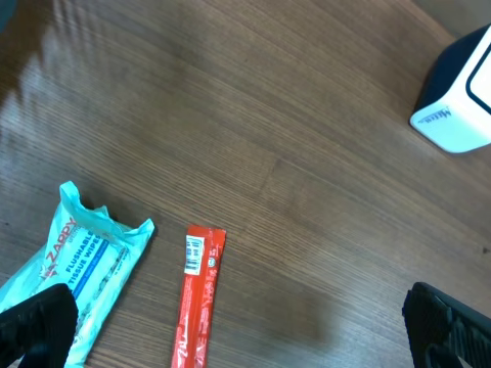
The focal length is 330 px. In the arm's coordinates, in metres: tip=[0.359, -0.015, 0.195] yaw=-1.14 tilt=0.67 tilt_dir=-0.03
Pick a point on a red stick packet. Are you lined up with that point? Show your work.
Red stick packet: pixel (206, 239)
Going straight down, the gripper lands at: (161, 252)
Error right in the picture ≈ 0.037 m
Error up in the picture ≈ 0.012 m
Picture right, in the arm's axes = (cos(yaw), sin(yaw)) = (cos(-1.14), sin(-1.14)) = (0.418, -0.909)
Picture up, in the arm's axes = (-sin(yaw), cos(yaw)) = (0.909, 0.418)
Move = error right × picture right + error up × picture up = 0.037 × (0.418, -0.909) + 0.012 × (0.909, 0.418) = (0.026, -0.029) m
New position = tip + move = (0.359, -0.015) + (0.026, -0.029) = (0.385, -0.044) m
Distance to move = √(0.026² + (-0.029)²) = 0.039 m
Lined up (within 0.02 m)? 0.039 ≥ 0.02, so no
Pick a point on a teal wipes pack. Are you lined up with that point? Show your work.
Teal wipes pack: pixel (88, 257)
Going straight down, the gripper lands at: (161, 252)
Error right in the picture ≈ -0.056 m
Error up in the picture ≈ -0.001 m
Picture right, in the arm's axes = (cos(yaw), sin(yaw)) = (cos(-1.14), sin(-1.14)) = (0.418, -0.909)
Picture up, in the arm's axes = (-sin(yaw), cos(yaw)) = (0.909, 0.418)
Move = error right × picture right + error up × picture up = -0.056 × (0.418, -0.909) + (-0.001) × (0.909, 0.418) = (-0.024, 0.050) m
New position = tip + move = (0.359, -0.015) + (-0.024, 0.050) = (0.335, 0.035) m
Distance to move = √((-0.024)² + 0.050²) = 0.055 m
Lined up (within 0.02 m)? 0.055 ≥ 0.02, so no
